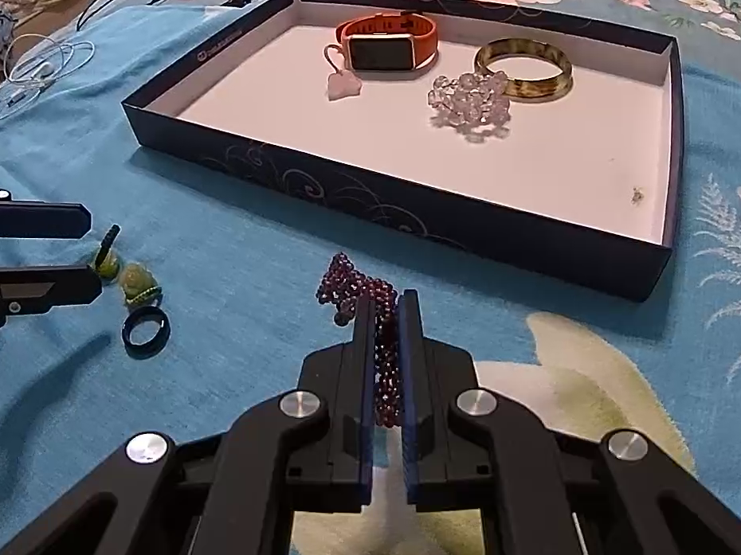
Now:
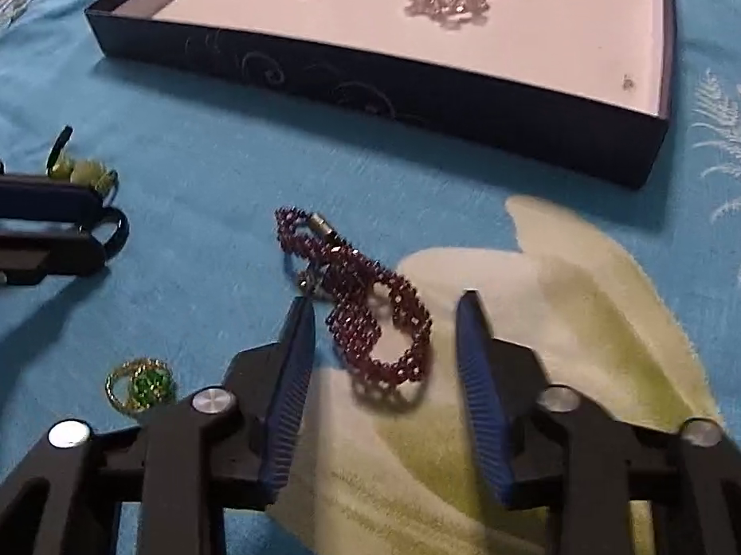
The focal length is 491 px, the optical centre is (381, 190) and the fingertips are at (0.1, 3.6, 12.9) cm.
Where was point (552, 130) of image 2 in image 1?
[568, 256]
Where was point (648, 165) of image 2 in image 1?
[652, 281]
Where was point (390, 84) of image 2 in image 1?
[422, 209]
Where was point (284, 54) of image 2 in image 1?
[323, 174]
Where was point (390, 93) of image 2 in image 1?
[423, 217]
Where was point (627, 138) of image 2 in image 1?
[634, 264]
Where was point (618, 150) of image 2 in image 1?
[626, 270]
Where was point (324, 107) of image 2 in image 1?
[359, 222]
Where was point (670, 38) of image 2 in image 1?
[677, 151]
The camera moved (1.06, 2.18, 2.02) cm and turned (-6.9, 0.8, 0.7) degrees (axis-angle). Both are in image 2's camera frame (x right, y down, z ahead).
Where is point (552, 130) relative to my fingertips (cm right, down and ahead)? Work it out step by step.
Match in image 1: (568, 256)
Lens distortion: too large to triangulate
Estimated depth ≈ 15.2 cm
Right of the camera ≈ 5.6 cm
Down from the camera ≈ -2.0 cm
From the fingertips = (right, down, depth) - fingertips = (5.6, -2.0, 15.2) - (0.1, 3.6, 12.9) = (5.5, -5.6, 2.3) cm
Between the fingers? no
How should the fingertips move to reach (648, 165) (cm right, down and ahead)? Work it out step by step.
Match in image 1: (652, 281)
Lens distortion: too large to triangulate
Estimated depth ≈ 14.3 cm
Right of the camera ≈ 8.7 cm
Down from the camera ≈ -0.8 cm
From the fingertips = (right, down, depth) - fingertips = (8.7, -0.8, 14.3) - (0.1, 3.6, 12.9) = (8.6, -4.4, 1.4) cm
Between the fingers? no
